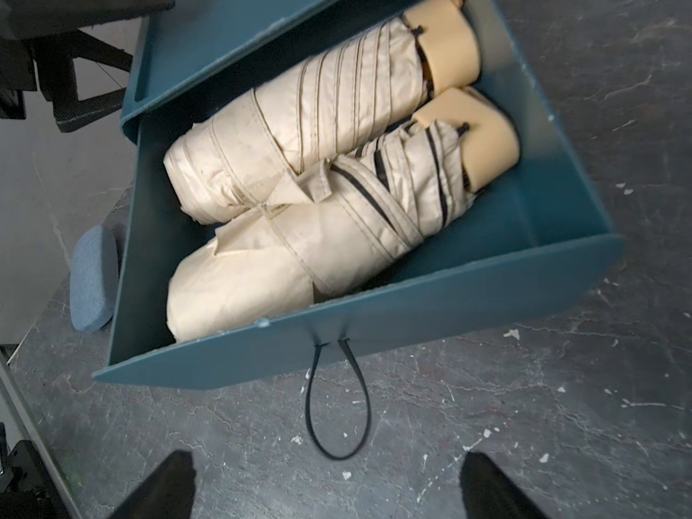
Question: Q: how far are the fingertips from the beige umbrella seen at column 342, row 218? I need it in inches.
Answer: 3.2 inches

